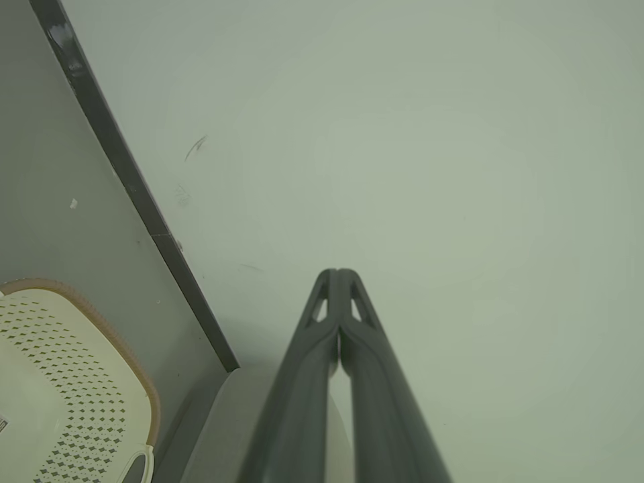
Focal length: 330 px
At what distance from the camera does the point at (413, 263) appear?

57.8cm

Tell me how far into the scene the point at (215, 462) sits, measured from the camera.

56.7cm

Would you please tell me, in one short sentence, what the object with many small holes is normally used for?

It is normally used for holding or carrying items such as laundry.

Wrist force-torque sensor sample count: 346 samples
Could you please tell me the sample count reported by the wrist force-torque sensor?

346 samples

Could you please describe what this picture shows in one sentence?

A grey two-fingered gripper points towards a plain pale wall with a few scuff marks, beside a dark strip, a grey surface and a cream perforated basket at the lower left.

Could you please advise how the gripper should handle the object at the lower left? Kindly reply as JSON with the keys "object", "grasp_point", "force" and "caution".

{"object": "perforated plastic basket", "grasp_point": "rim", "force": "gentle but firm", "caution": "keep it level in case there is something inside, and avoid squeezing the thin walls"}

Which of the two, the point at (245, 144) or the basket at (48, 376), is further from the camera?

The point at (245, 144)

